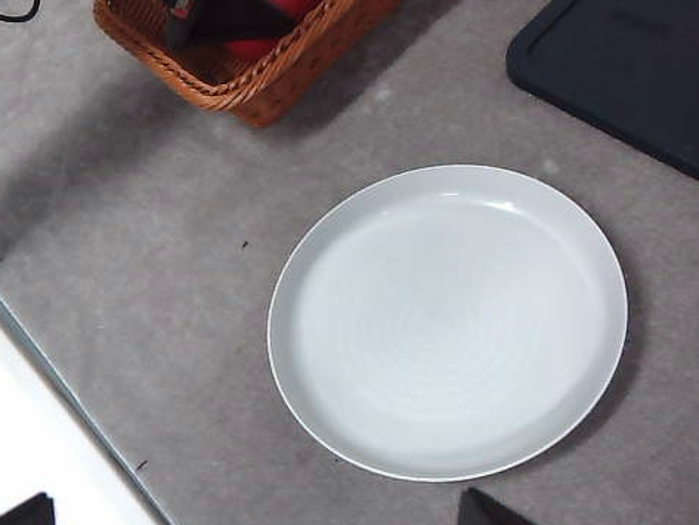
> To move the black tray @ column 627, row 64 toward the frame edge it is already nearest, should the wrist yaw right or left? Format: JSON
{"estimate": "left"}
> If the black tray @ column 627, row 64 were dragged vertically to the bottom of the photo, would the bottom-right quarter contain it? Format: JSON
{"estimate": "yes"}
